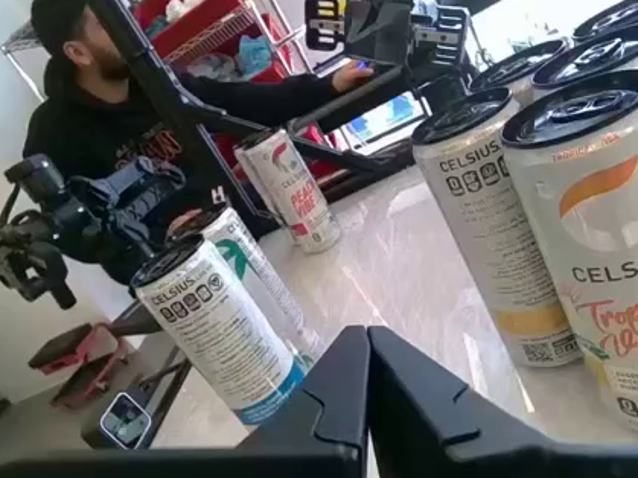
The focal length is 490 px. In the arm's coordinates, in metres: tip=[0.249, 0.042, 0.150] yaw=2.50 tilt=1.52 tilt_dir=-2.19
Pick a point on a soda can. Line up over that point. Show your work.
Soda can: pixel (195, 297)
Going straight down, the gripper lands: below the picture
Gap right in the picture ~ -0.117 m
Gap up in the picture ~ 0.176 m
Picture right, in the arm's axes = (cos(yaw), sin(yaw)) = (cos(2.50), sin(2.50)) = (-0.801, 0.598)
Picture up, in the arm's axes = (-sin(yaw), cos(yaw)) = (-0.598, -0.801)
Move = gap right * picture right + gap up * picture up = -0.117 * (-0.801, 0.598) + 0.176 * (-0.598, -0.801) = (-0.012, -0.211) m
Target = tip + move = (0.249, 0.042) + (-0.012, -0.211) = (0.237, -0.169) m
Length of the move = sqrt((-0.012)**2 + (-0.211)**2) = 0.211 m
Lined up before the move (within 0.02 m)? 0.211 >= 0.02, so no
